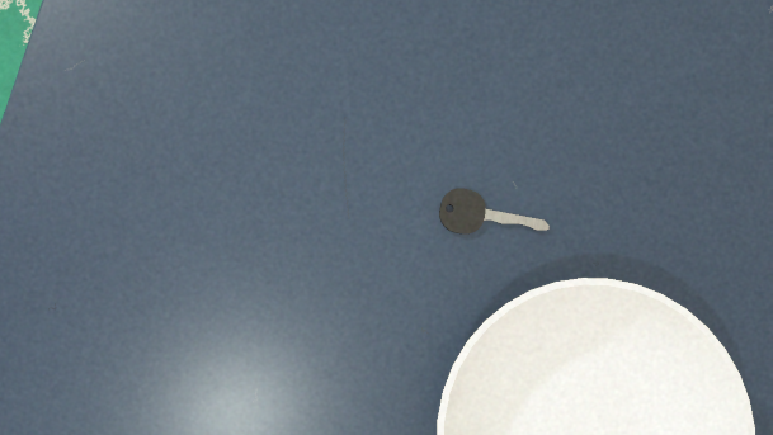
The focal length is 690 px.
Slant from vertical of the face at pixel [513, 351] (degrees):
54
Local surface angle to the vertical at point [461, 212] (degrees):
90
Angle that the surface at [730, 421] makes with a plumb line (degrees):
26
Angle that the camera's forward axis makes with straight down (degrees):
5
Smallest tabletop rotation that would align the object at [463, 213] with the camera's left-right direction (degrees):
11
